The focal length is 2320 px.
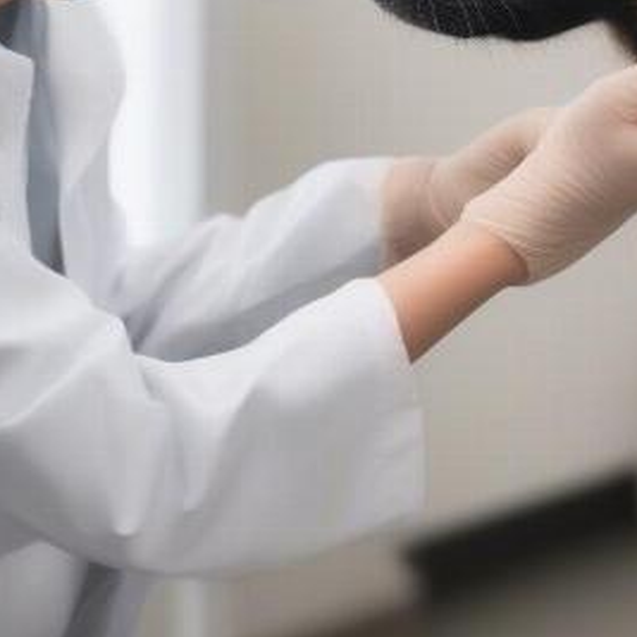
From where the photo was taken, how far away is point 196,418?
117 centimetres

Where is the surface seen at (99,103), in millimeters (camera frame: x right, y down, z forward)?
(-144, -141, 1520)

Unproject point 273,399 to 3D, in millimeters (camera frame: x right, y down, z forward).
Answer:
(-23, 41, 1174)

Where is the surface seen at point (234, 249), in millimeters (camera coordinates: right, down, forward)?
(-56, -47, 1564)

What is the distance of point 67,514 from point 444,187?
461mm

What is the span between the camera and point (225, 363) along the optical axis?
47.5 inches

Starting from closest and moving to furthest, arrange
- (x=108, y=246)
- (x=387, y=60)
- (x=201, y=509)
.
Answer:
(x=201, y=509)
(x=108, y=246)
(x=387, y=60)

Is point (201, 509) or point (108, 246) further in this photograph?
point (108, 246)

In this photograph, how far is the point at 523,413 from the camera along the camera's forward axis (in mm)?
3656

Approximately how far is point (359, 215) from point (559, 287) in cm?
211

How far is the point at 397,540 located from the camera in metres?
3.65

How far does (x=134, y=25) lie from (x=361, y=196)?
1793 millimetres

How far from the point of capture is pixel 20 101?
4.43 ft

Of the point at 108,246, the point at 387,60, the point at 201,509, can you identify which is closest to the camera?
the point at 201,509

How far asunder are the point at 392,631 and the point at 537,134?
88.1 inches

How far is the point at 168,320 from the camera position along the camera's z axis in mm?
1563

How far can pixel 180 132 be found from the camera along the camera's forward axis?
333cm

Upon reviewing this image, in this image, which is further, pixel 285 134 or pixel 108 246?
pixel 285 134

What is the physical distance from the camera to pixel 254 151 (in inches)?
135

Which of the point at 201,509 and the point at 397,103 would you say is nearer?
the point at 201,509

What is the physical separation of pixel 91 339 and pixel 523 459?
258 centimetres

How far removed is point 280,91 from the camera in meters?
3.45

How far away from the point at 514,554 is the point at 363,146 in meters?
0.75
